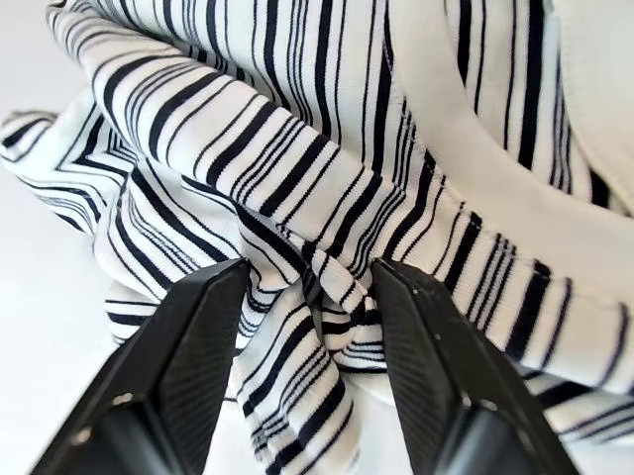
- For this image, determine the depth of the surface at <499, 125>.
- 9.8 centimetres
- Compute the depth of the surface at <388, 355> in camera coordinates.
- 8.5 centimetres
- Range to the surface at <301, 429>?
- 9.6 centimetres
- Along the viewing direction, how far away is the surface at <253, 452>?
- 10.2 centimetres
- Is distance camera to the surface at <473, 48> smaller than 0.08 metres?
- no
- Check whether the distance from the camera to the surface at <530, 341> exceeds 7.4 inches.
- no
